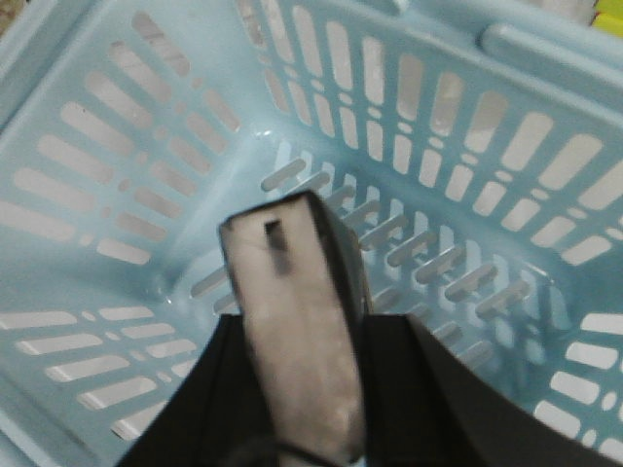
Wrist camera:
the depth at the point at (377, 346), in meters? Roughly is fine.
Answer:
0.10
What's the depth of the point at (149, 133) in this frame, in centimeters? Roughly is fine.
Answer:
28
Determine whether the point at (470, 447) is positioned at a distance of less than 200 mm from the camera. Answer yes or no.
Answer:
Yes
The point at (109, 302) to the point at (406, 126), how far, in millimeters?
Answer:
206
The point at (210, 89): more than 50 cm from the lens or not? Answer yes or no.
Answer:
No
